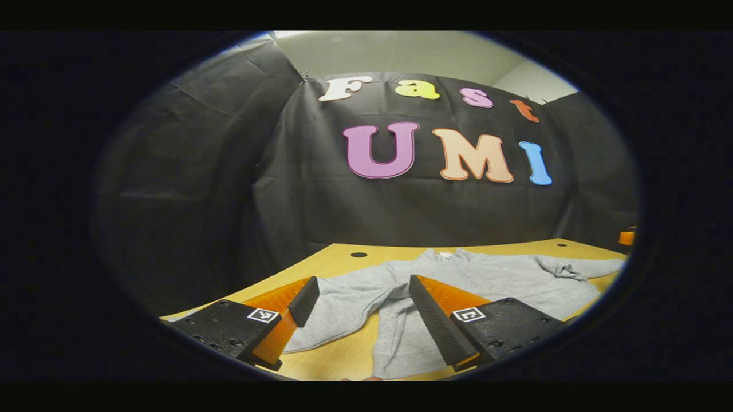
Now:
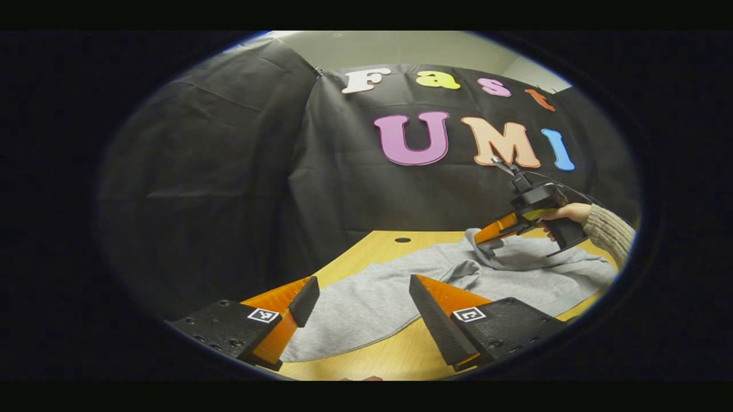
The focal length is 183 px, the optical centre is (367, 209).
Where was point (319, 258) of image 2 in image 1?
[278, 268]
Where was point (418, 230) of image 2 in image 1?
[378, 245]
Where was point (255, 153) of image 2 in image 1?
[222, 158]
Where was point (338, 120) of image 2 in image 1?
[308, 129]
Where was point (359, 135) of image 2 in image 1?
[327, 145]
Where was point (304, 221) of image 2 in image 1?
[265, 230]
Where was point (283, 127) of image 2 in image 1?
[253, 133]
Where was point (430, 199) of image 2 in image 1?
[392, 213]
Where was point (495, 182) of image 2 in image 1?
[460, 197]
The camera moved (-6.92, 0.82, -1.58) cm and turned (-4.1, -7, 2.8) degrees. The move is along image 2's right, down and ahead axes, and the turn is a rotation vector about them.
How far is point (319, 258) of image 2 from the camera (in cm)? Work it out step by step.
In image 1: (278, 268)
Lens distortion: too large to triangulate
Depth by eye ≈ 79.2 cm
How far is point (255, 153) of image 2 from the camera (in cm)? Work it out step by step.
In image 1: (222, 158)
Lens distortion: too large to triangulate
Depth by eye ≈ 54.3 cm
